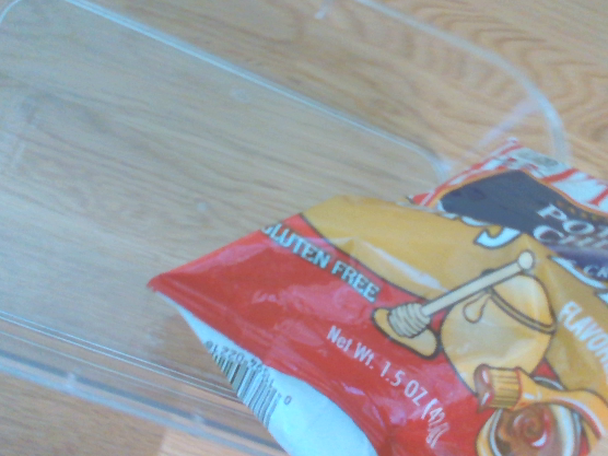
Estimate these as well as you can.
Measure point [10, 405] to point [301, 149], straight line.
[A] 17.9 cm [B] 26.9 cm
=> [A] 17.9 cm
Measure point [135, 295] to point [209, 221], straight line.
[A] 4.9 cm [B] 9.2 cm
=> [A] 4.9 cm
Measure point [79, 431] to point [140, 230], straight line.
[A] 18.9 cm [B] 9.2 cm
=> [B] 9.2 cm
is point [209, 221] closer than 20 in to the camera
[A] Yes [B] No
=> [A] Yes
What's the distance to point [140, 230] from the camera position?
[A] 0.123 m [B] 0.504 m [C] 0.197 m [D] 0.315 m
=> [D] 0.315 m
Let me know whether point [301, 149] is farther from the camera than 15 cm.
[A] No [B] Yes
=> [B] Yes
